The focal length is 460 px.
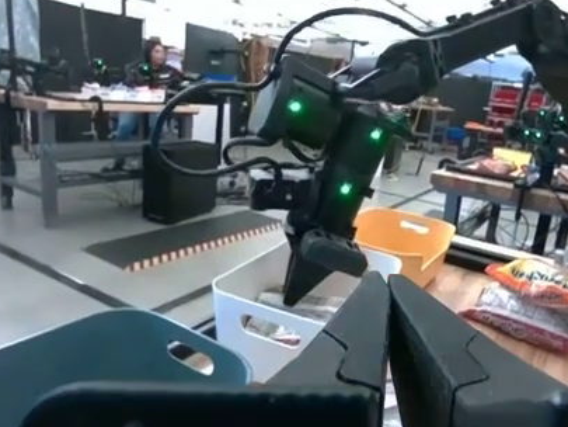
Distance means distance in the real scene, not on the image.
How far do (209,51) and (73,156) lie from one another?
181.8cm

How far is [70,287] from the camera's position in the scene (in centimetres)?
254.7

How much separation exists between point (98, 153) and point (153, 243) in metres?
0.899

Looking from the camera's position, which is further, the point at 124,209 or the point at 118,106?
the point at 124,209

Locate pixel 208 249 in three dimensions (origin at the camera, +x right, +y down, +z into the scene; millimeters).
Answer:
(-507, 247, 3242)

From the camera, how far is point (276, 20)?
205.23 inches

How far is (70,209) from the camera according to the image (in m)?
3.809

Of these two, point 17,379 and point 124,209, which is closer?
point 17,379

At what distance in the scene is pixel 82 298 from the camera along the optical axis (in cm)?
243.4

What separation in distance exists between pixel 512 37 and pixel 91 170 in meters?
4.254

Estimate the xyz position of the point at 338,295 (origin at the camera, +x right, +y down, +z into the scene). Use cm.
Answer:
(6.0, 8.8, 48.6)

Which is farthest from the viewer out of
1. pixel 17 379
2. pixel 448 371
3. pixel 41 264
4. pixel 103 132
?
pixel 103 132

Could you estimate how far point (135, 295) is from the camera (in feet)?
8.238

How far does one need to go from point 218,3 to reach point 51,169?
2695mm

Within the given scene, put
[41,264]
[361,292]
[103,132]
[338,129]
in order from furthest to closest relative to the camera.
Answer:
[103,132] → [41,264] → [338,129] → [361,292]

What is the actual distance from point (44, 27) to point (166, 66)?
3.225 feet

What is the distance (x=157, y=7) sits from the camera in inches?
190.79

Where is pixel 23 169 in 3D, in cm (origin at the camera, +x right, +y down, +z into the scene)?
(-199.0, -34.0, 381.3)

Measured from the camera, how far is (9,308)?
2277 mm

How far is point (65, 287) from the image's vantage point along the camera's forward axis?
254.2cm

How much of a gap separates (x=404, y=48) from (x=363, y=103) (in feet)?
0.204

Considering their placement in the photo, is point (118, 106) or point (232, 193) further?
point (232, 193)

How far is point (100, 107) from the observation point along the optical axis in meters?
3.442
